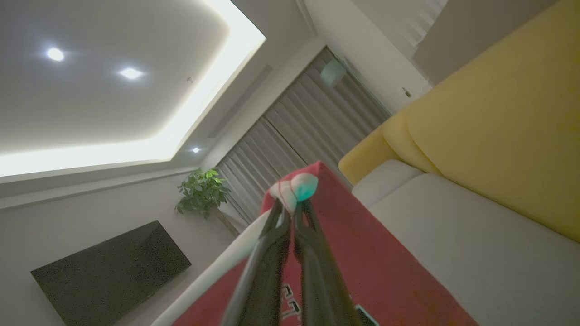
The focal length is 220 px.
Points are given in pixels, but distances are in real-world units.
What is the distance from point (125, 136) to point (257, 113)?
1702mm

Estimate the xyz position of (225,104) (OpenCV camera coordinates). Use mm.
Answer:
(-884, -1055, 3072)

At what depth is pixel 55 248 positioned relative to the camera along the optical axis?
1805 mm

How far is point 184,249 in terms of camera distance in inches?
106.19

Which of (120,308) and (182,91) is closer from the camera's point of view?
(120,308)

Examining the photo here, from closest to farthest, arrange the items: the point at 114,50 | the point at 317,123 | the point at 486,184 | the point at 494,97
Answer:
1. the point at 494,97
2. the point at 486,184
3. the point at 114,50
4. the point at 317,123

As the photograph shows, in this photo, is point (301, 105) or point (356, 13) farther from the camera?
point (301, 105)

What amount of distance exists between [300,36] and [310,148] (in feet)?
4.84

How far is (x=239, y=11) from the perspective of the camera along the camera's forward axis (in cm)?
203.2

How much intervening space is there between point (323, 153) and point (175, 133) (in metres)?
2.03

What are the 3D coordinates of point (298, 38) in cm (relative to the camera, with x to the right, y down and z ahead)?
(11.0, -186.6, 290.1)

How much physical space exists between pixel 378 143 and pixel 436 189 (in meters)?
1.46

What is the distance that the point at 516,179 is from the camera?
1.599ft

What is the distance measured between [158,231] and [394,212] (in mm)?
2545

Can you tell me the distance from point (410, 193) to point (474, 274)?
2.227ft

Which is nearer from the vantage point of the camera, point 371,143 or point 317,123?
point 371,143

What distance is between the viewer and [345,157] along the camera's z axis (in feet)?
8.50

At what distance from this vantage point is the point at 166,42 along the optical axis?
6.054 feet

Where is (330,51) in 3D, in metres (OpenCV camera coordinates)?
(0.545, -1.786, 3.062)

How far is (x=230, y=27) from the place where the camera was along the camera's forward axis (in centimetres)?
213.3

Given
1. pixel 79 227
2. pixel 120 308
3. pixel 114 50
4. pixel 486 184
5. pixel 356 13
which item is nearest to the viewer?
pixel 486 184

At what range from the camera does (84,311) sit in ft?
5.39

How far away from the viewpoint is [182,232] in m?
2.83
